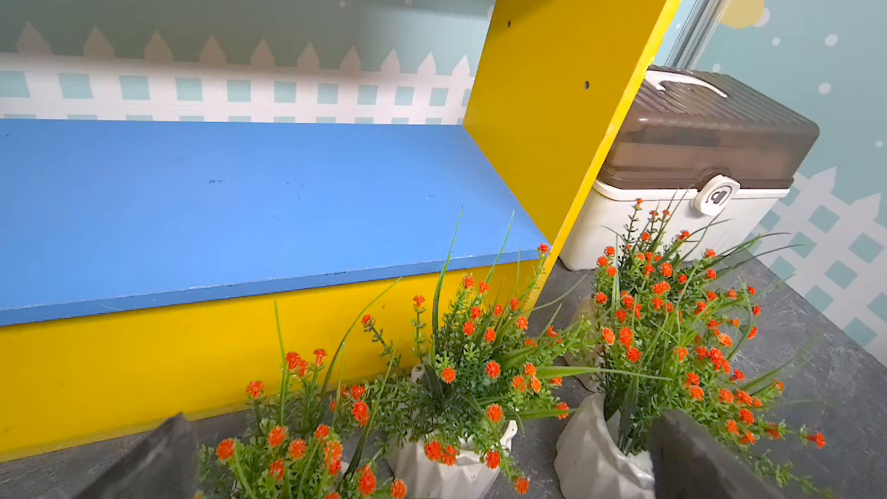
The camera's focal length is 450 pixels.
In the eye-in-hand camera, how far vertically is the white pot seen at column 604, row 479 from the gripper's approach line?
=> 0.242 metres down
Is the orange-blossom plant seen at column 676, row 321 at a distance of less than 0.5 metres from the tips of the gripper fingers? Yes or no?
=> Yes
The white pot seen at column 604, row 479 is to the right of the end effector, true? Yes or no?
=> Yes
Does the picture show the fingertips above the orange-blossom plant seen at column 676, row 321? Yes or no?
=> No
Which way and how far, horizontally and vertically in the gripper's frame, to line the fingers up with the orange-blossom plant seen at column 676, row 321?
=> 0.171 metres right, 0.121 metres down
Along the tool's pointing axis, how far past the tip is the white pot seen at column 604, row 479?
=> 0.144 metres
